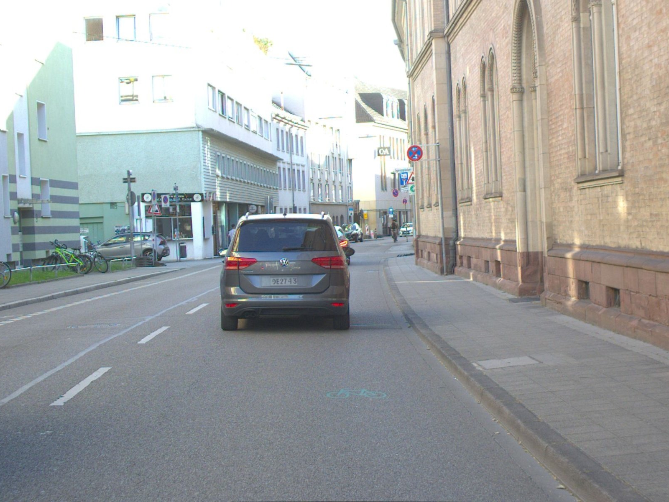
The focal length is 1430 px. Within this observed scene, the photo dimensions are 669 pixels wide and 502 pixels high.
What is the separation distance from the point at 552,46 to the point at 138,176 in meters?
51.0

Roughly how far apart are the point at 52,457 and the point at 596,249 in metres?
10.3

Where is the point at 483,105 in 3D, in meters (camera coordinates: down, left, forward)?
(-3.14, -3.24, 31.07)

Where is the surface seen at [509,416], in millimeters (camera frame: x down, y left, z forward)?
(1254, -1334, 10946)

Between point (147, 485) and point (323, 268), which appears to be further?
point (323, 268)

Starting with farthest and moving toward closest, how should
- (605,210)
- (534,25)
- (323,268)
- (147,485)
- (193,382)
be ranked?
(534,25) > (323,268) > (605,210) > (193,382) > (147,485)

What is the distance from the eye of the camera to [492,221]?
1199 inches

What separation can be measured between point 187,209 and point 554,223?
149 feet

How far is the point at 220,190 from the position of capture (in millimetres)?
70181

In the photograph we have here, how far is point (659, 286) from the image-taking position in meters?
14.4

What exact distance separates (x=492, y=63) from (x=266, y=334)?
1219 cm

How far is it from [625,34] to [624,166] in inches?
60.1

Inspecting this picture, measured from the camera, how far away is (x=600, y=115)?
18.2 meters

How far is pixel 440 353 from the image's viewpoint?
1641 centimetres

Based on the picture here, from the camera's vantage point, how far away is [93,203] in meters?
56.4

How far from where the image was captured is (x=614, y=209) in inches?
666

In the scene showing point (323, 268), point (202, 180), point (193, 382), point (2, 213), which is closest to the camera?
point (193, 382)

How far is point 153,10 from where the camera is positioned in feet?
229

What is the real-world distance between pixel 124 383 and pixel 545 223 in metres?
11.8

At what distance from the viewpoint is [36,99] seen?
4860cm

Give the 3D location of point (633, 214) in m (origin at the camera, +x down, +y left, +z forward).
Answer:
(-0.40, -3.30, 15.81)

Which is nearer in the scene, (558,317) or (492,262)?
(558,317)

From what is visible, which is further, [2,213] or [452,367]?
[2,213]
